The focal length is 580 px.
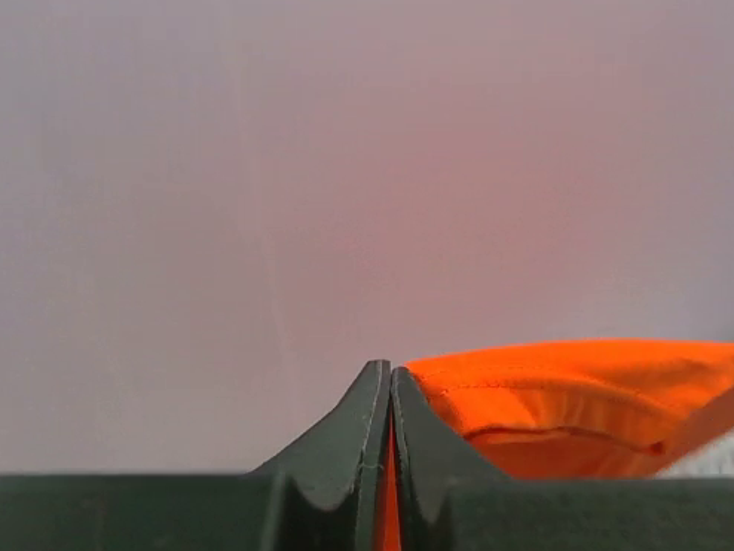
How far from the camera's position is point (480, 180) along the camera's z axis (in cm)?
68.2

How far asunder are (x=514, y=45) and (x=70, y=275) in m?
0.52

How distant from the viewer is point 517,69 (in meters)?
0.63

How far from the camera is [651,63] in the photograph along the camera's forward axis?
0.67 m

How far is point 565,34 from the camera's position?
0.63m

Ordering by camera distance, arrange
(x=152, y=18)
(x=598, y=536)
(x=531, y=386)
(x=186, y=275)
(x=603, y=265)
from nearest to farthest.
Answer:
(x=598, y=536) < (x=531, y=386) < (x=152, y=18) < (x=186, y=275) < (x=603, y=265)

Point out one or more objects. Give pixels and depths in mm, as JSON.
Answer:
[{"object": "shirt", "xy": [598, 400], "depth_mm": 161}]

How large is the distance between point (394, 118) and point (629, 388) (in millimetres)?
498

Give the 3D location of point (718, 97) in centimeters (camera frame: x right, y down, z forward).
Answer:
(44.0, -22.3, 71.7)

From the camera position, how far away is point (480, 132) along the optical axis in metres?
0.65

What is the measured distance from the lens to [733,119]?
739mm

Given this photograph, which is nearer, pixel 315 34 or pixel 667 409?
pixel 667 409

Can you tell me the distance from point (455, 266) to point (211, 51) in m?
0.37

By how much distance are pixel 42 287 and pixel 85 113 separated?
0.608ft

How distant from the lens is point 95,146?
22.08 inches

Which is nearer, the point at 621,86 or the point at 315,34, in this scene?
the point at 315,34

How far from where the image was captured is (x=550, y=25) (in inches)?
24.30

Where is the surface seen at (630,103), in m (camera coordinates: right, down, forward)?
(0.314, -0.205, 0.687)
